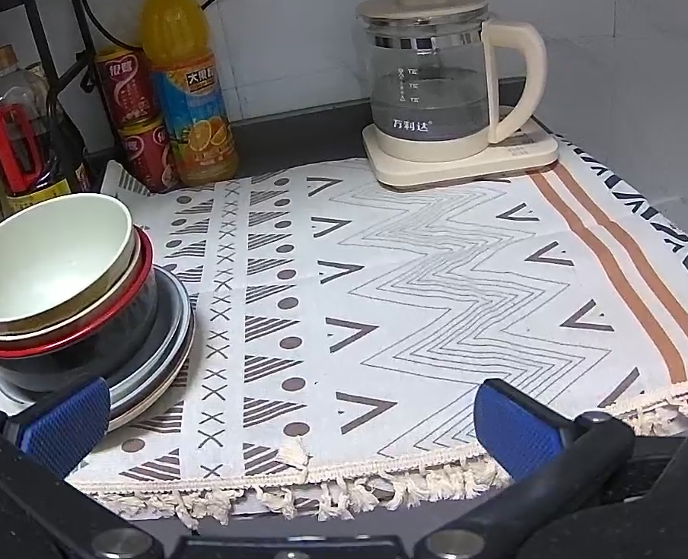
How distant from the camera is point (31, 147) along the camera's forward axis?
51.3cm

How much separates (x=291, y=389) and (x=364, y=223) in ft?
0.727

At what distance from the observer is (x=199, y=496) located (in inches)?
13.80

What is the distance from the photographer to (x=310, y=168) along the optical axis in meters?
0.673

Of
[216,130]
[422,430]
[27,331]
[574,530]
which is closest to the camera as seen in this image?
[574,530]

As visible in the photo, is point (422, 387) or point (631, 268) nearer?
point (422, 387)

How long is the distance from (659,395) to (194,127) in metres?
0.553

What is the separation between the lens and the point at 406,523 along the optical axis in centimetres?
33.6

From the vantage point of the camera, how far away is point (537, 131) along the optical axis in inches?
25.32

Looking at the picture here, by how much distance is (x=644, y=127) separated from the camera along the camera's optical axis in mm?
836

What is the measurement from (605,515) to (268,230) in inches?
21.21

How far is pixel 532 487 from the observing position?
0.234ft

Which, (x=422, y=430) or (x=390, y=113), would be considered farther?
(x=390, y=113)

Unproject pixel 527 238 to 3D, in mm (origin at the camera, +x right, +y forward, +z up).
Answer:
(174, 518, 37)

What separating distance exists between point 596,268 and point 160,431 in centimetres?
38.3

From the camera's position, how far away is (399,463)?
1.149 feet

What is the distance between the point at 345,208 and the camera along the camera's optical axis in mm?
597

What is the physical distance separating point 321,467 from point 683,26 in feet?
2.821

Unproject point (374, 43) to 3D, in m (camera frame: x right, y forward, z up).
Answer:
(0.035, 0.566, 0.249)

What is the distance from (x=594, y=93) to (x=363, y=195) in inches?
17.82

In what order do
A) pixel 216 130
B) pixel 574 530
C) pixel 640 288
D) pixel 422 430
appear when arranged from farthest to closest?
pixel 216 130, pixel 640 288, pixel 422 430, pixel 574 530

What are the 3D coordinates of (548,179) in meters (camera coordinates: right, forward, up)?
(0.228, 0.596, 0.108)

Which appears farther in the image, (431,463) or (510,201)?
(510,201)
